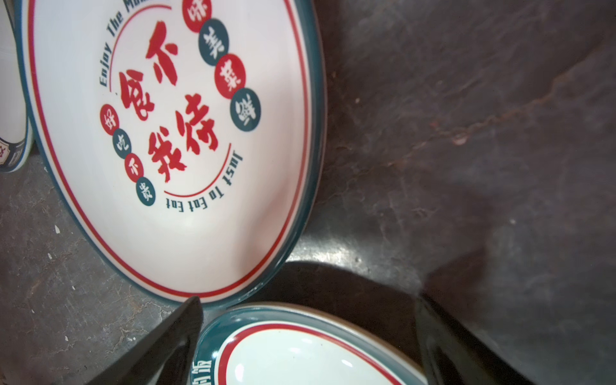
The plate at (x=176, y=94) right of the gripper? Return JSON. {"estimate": false}
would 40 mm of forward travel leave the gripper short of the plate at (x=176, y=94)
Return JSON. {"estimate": true}
